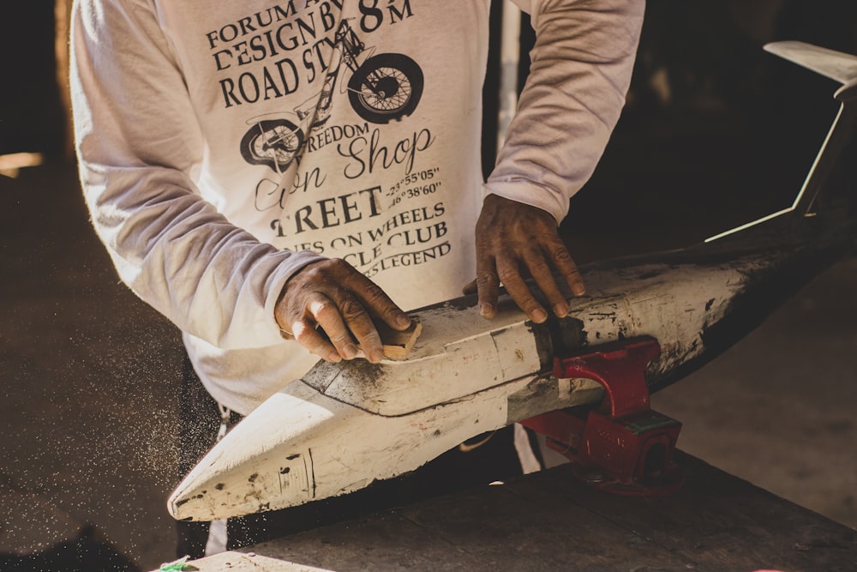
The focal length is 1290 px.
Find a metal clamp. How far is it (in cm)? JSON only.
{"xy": [616, 424], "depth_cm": 147.9}
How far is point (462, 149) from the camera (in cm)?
173.6
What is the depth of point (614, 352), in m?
1.491
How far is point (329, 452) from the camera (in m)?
1.359
